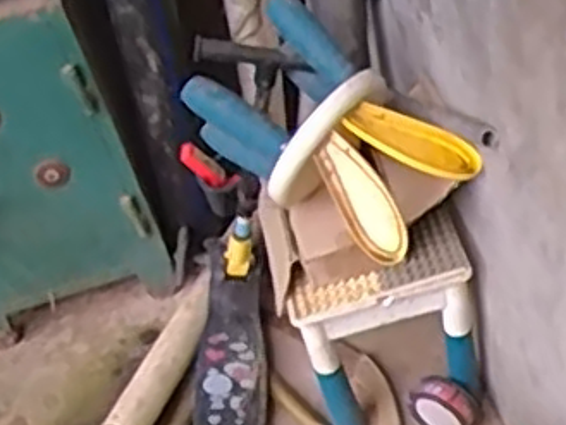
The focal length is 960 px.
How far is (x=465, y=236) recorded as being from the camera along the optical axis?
4.619ft

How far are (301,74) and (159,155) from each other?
1.348 ft

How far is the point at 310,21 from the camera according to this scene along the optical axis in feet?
4.558

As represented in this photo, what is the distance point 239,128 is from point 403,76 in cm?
37.0

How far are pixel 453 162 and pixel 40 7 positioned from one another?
0.706 metres

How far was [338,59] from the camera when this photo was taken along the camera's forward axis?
1.400 m

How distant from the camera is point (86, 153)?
5.645 feet

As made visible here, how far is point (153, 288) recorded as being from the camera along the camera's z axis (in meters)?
1.966

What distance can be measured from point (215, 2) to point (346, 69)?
0.561 metres

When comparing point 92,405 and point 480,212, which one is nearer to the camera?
point 480,212

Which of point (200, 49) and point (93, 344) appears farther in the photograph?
point (93, 344)

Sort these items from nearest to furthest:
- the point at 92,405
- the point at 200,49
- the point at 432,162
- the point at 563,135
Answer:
the point at 563,135 → the point at 432,162 → the point at 200,49 → the point at 92,405

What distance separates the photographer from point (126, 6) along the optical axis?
1664 mm

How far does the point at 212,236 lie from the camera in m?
1.855

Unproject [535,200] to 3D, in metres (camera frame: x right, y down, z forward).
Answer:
(0.297, -0.014, 1.103)

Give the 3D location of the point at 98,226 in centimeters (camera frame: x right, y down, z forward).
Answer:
(-33.4, 2.6, 182.3)

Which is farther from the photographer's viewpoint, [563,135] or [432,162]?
[432,162]

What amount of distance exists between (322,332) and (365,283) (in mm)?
102

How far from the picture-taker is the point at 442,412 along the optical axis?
5.232 feet

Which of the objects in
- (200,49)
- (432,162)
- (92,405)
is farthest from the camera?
(92,405)

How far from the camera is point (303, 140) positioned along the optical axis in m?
1.302

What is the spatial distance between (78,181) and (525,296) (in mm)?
872

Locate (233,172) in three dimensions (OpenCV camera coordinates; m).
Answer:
(-0.086, -0.070, 1.734)
